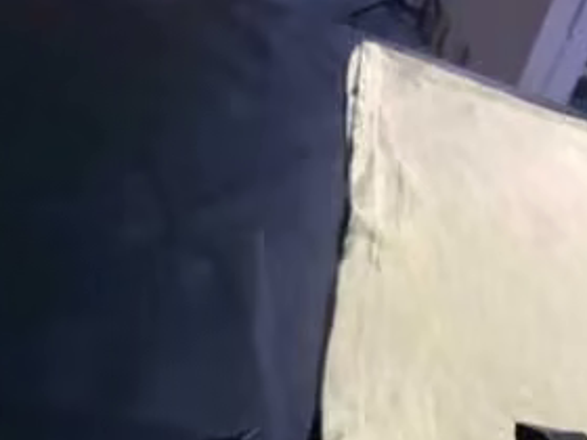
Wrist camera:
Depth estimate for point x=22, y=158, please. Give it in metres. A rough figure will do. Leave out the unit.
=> 0.41
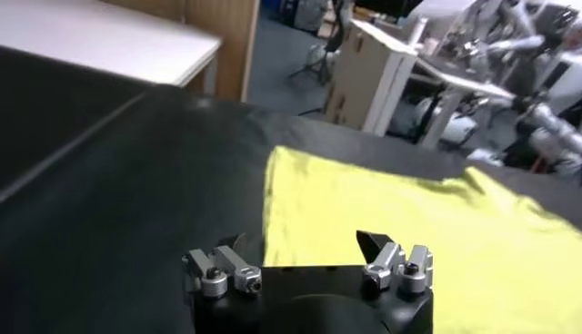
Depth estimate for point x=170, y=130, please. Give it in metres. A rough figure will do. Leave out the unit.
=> 0.51
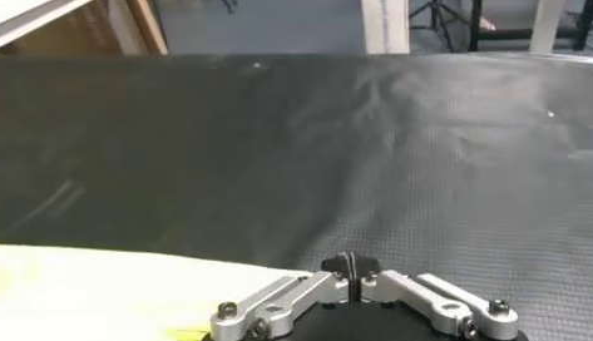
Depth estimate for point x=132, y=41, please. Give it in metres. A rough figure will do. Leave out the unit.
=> 1.21
